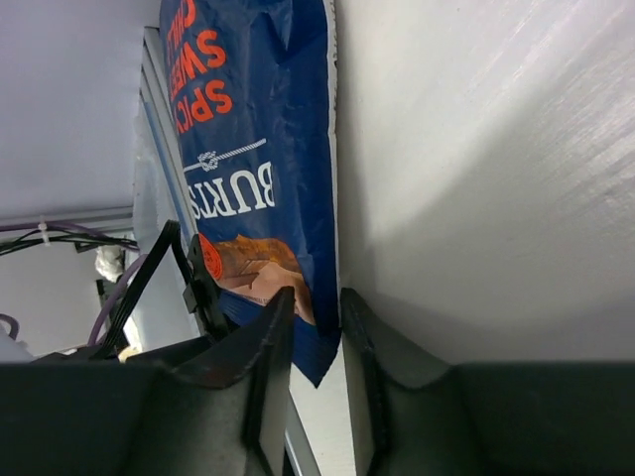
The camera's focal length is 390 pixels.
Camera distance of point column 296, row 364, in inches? Point column 296, row 364 sits about 6.1 in away.
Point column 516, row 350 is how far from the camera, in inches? Approximately 3.8 in.
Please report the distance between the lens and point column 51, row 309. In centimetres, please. That's 151.8 cm.
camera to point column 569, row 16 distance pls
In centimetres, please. It's about 7.8 cm away.
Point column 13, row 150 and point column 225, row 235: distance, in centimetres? About 36.4 cm apart.
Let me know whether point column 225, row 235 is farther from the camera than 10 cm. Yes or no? yes
